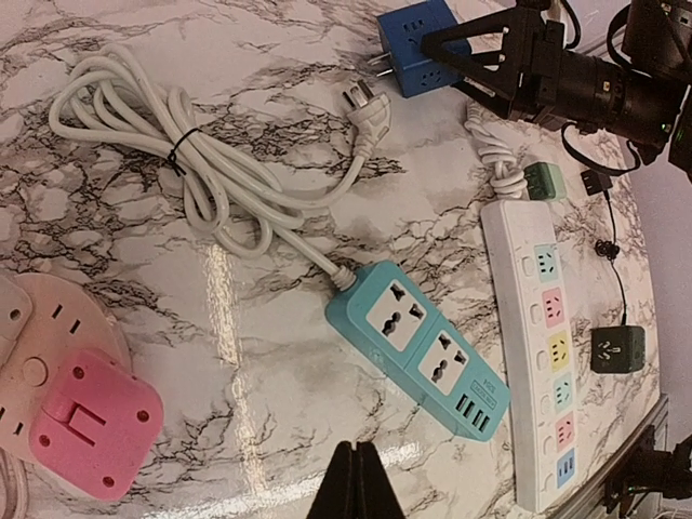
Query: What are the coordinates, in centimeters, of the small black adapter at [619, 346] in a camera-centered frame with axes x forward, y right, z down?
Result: (34.3, 31.2, 9.3)
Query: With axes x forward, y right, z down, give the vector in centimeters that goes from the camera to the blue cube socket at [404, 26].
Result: (24.3, 4.1, -18.9)
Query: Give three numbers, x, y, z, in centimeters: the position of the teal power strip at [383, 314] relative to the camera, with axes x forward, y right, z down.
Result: (22.0, 1.8, 2.9)
